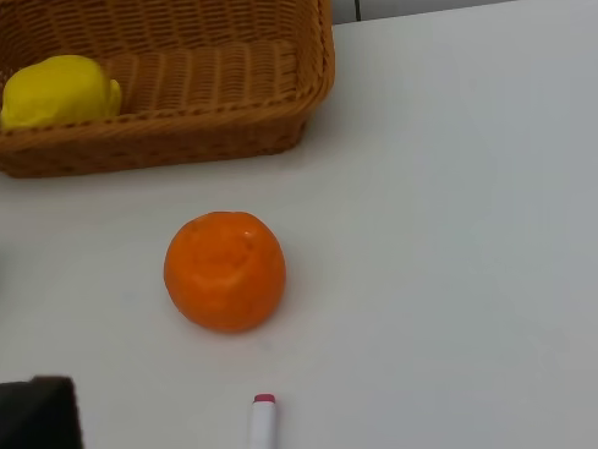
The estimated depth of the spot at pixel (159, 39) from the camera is 663 mm.
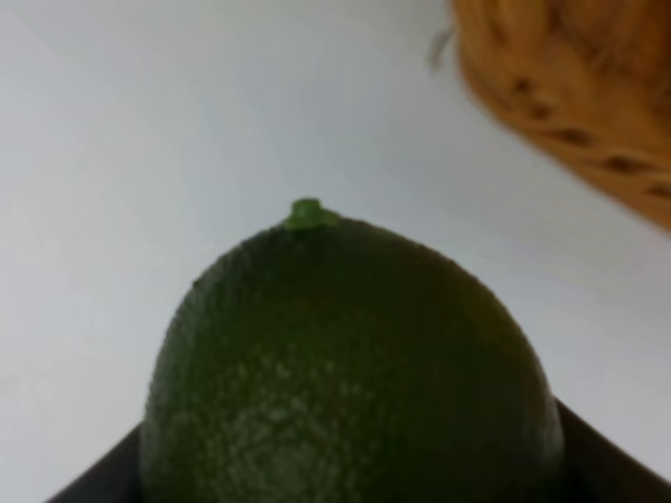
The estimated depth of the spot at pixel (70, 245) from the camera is 199 mm.
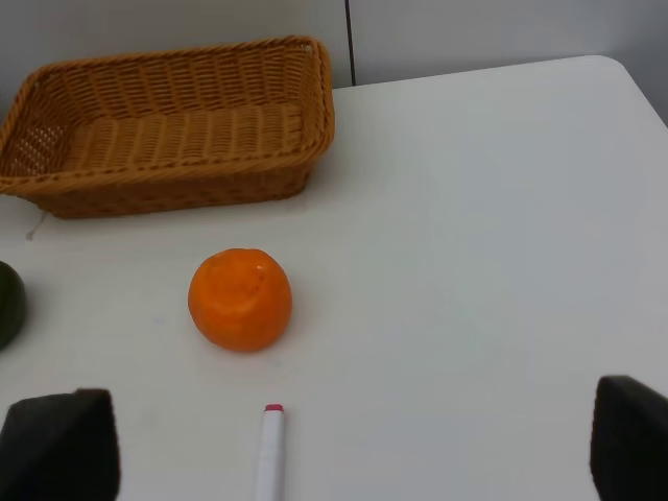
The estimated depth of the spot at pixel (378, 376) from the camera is 430 mm.
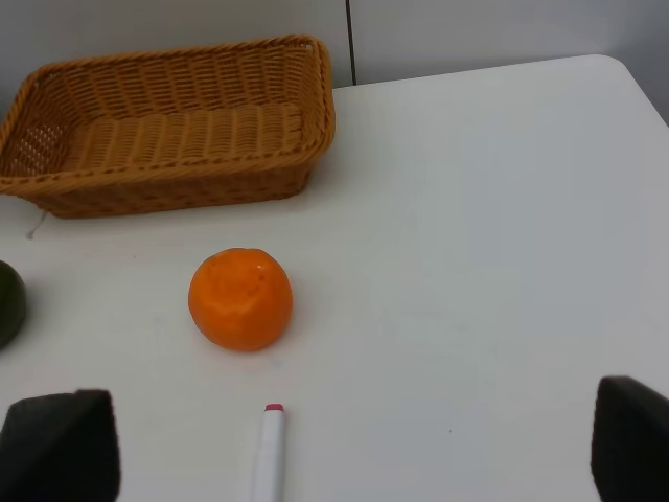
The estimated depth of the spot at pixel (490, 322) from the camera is 449 mm.
